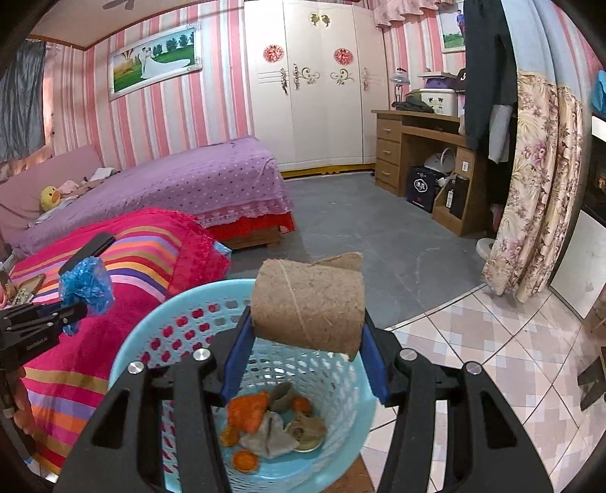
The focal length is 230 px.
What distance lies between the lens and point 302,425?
28.1 centimetres

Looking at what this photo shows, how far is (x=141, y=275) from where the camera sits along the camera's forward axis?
0.998ft

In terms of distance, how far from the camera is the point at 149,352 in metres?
0.206

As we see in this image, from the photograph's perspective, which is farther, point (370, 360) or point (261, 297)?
point (261, 297)

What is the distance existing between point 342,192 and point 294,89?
121.2 cm

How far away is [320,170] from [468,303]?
2089 mm

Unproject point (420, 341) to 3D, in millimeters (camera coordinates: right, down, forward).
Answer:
(414, 325, 706)

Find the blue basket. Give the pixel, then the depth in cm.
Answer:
(129, 341), 18.5 cm

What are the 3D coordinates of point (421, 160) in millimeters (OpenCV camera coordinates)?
(985, -744, 1681)

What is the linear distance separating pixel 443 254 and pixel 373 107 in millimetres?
1991

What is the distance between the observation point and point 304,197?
1946 mm

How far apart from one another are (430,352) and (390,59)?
2926 millimetres

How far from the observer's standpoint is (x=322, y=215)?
1612mm

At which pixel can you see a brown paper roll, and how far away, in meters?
(308, 303), 0.107 meters

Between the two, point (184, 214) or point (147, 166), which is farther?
point (147, 166)

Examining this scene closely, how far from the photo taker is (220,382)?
0.209 feet

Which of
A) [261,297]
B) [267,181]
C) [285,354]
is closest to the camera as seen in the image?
[261,297]

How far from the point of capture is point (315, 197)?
1928 millimetres

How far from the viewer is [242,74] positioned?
7.237 feet
